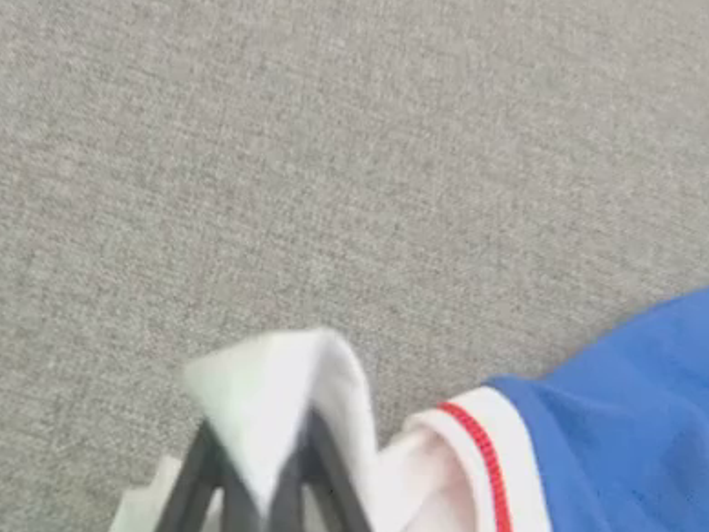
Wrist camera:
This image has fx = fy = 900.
> Tell me how far into the scene pixel (125, 496) sits, measured from the camera.
0.132 meters.
> Need depth of pixel (59, 112) from the camera.
0.171 meters.
> what is distance of pixel (488, 304) to the camera
0.182 meters.
> What depth does the camera see pixel (671, 282) at?
0.206 meters.
